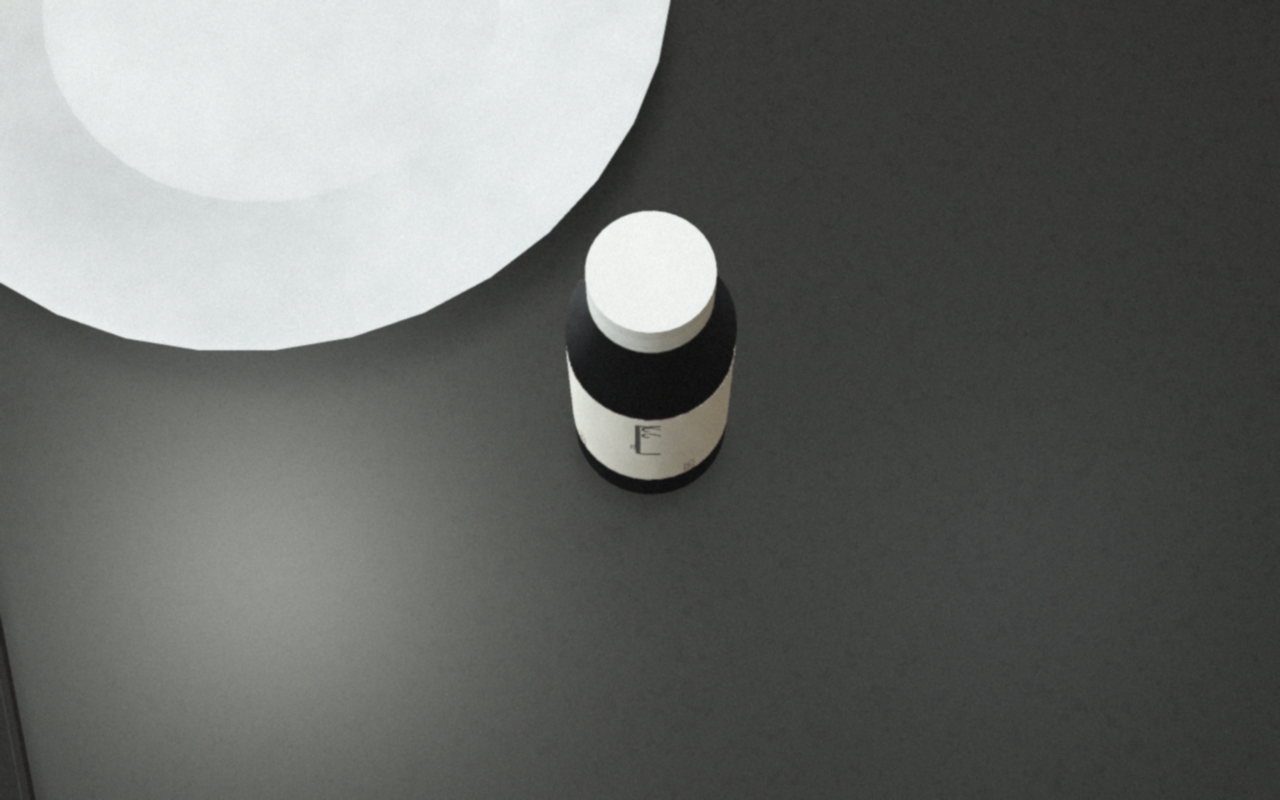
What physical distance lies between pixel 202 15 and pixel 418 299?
121 mm

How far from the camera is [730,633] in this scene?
0.524 m

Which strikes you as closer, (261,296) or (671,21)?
(261,296)

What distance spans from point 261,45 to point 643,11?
0.115 meters

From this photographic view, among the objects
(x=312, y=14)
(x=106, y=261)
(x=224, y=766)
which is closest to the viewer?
(x=224, y=766)

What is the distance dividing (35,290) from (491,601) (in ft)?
0.508

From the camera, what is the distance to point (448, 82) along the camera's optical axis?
0.574 m

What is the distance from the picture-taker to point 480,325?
0.553 m

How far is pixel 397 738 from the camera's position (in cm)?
51.5

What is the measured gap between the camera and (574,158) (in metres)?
0.553

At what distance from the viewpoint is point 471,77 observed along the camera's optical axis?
57.5 cm

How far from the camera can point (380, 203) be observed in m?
0.557

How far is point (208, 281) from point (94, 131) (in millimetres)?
65

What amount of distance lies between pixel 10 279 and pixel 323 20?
12.1 cm

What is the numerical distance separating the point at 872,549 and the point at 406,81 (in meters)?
0.196

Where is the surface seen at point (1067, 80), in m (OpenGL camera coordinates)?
(0.128, 0.096, -0.578)

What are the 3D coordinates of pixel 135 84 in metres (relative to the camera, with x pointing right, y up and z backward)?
(-0.150, 0.094, -0.574)

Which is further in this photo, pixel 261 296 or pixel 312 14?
pixel 312 14

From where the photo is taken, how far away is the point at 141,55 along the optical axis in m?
0.578

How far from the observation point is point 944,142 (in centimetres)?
57.1

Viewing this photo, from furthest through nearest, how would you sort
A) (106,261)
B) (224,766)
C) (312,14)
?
(312,14)
(106,261)
(224,766)

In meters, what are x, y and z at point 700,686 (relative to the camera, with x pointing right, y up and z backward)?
(0.016, -0.077, -0.519)
